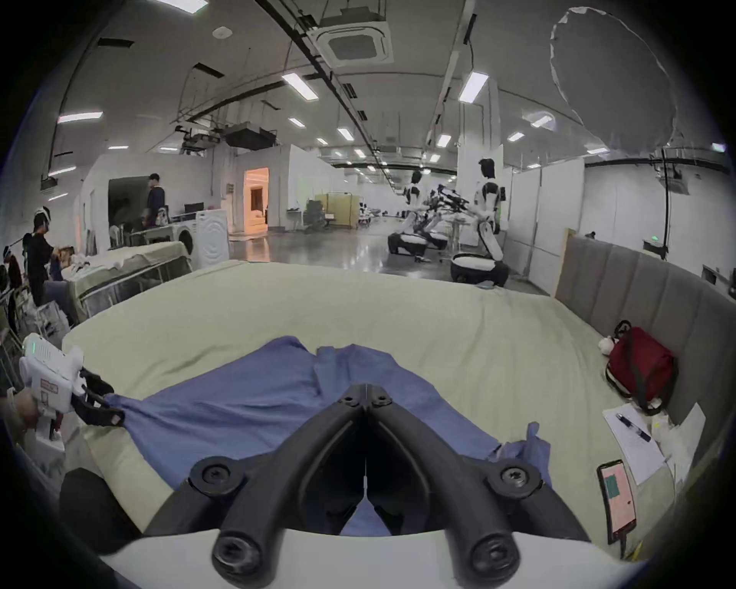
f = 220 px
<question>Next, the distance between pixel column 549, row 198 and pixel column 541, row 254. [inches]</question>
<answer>Just about 31.5 inches.</answer>
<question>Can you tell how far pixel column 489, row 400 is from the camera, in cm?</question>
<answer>Estimated at 32.8 centimeters.</answer>
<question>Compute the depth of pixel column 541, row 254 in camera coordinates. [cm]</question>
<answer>It's 232.5 centimeters away.</answer>
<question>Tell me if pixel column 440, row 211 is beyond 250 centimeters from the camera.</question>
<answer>Yes.</answer>
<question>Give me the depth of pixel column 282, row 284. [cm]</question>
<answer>Looks like 84.8 centimeters.</answer>
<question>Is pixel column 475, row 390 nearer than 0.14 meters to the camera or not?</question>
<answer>No.</answer>
